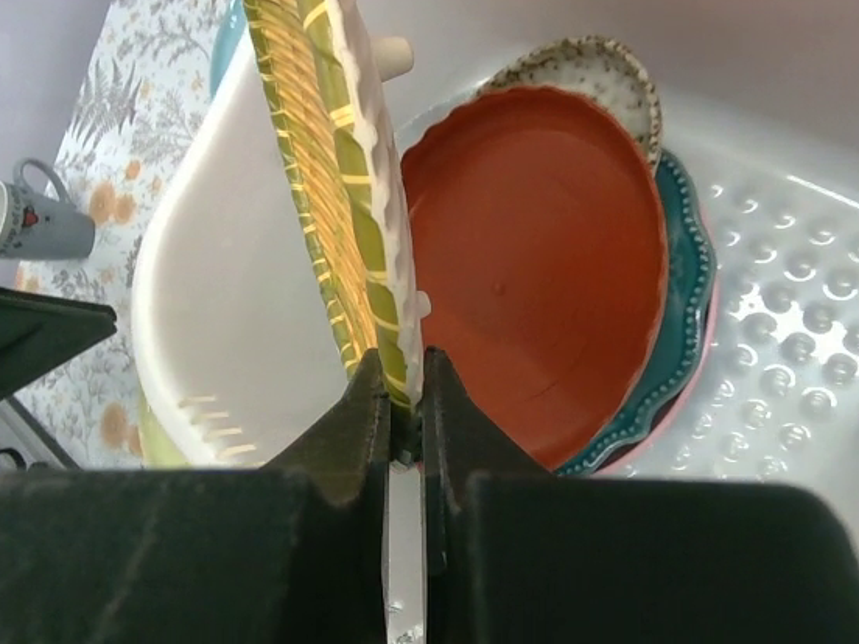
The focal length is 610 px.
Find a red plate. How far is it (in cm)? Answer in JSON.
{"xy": [537, 220], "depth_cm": 26.7}
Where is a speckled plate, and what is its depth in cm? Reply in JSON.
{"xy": [680, 344], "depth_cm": 25.6}
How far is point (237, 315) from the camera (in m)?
0.34
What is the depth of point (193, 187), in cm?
31.3
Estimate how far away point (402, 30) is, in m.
0.32
